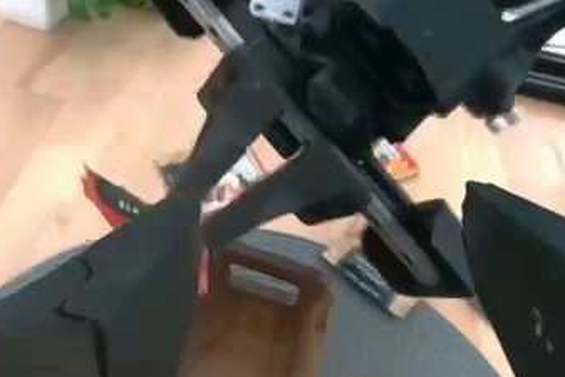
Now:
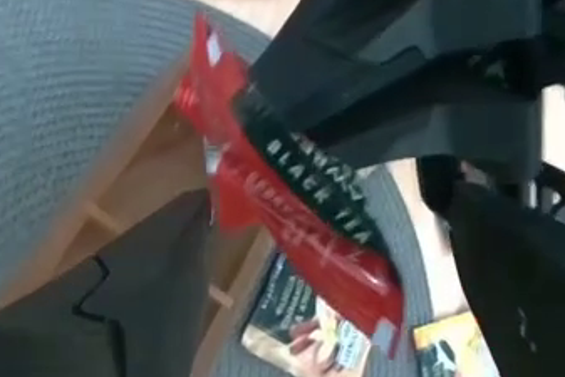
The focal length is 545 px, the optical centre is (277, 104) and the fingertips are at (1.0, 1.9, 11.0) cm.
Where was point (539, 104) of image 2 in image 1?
[350, 147]
